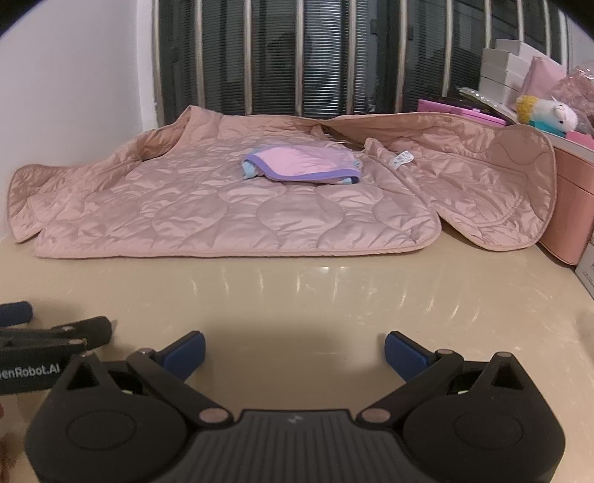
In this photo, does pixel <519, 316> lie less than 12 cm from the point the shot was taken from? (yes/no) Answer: no
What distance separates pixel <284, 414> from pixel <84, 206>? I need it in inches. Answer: 16.7 in
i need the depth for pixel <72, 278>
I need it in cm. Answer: 20.2 cm
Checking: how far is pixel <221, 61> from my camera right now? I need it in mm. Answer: 570 mm
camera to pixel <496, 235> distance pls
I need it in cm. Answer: 26.1 cm
